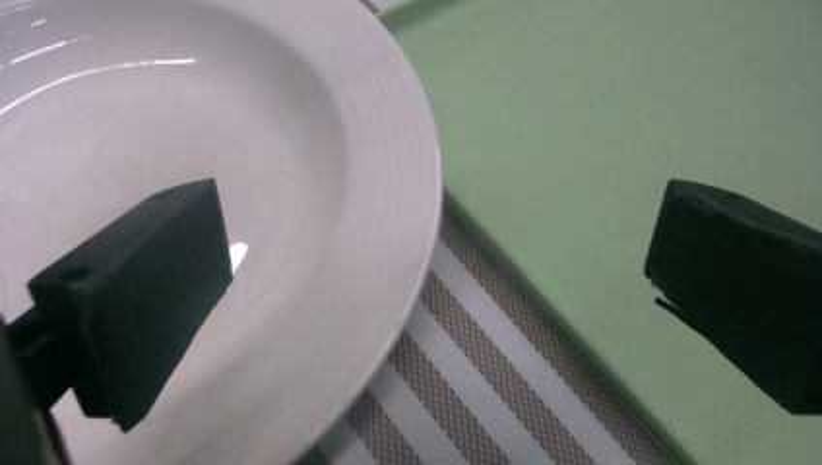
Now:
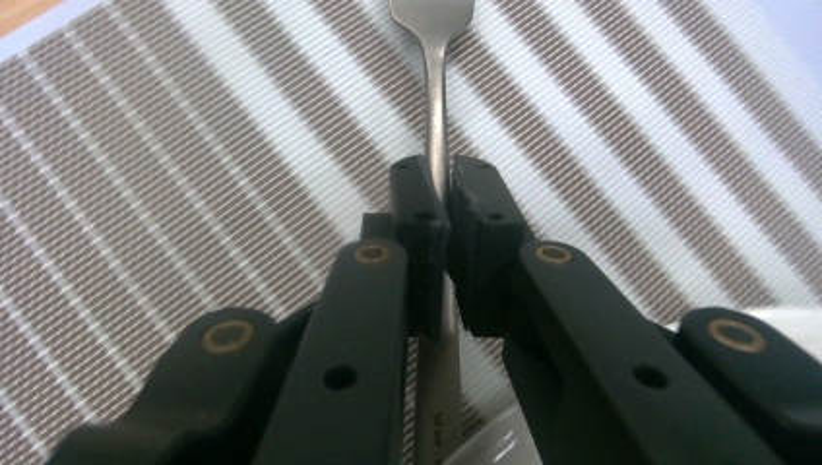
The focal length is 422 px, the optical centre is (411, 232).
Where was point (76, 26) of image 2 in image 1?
out of view
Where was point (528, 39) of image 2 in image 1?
out of view
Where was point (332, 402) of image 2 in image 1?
on the gripper
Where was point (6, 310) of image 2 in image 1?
out of view
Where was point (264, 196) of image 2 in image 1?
out of view
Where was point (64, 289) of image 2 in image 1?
out of view
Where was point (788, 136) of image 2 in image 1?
out of view
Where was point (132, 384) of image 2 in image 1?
out of view
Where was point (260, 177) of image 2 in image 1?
out of view
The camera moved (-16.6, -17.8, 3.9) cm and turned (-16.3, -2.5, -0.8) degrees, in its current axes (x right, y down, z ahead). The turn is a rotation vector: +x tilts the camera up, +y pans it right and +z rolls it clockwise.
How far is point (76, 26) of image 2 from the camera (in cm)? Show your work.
In image 1: out of view, so can't triangulate
Estimated depth ≈ 11.3 cm
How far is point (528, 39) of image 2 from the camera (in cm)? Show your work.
In image 1: out of view, so can't triangulate
Estimated depth ≈ 12.6 cm
